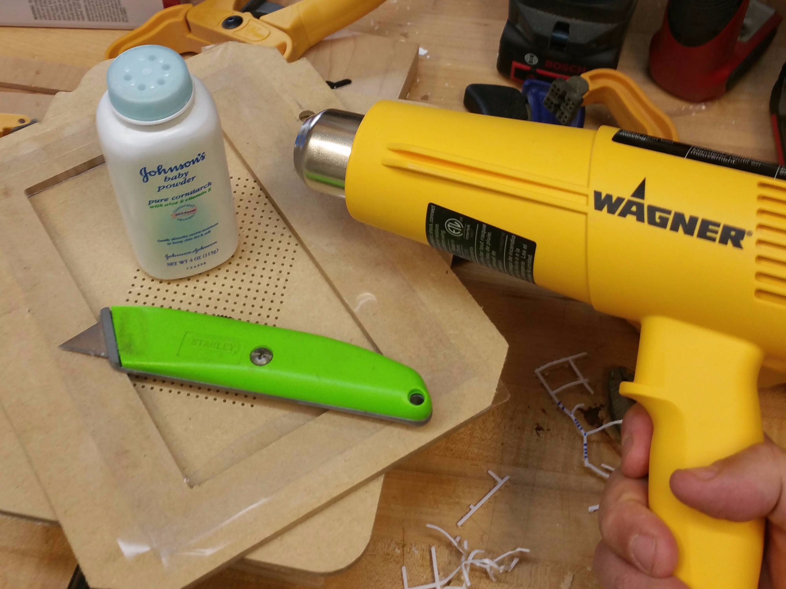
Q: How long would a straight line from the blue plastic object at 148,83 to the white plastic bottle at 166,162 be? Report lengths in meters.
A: It's about 0.036 m.
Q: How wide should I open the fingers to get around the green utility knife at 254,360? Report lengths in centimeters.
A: 3.1 cm wide.
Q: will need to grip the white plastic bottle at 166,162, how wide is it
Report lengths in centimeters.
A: Somewhere near 5.2 cm.
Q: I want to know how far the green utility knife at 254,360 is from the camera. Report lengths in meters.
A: It's about 0.450 m away.
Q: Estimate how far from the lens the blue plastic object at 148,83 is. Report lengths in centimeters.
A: Its depth is about 41.7 cm.
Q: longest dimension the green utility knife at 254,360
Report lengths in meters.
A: It's 0.170 m long.
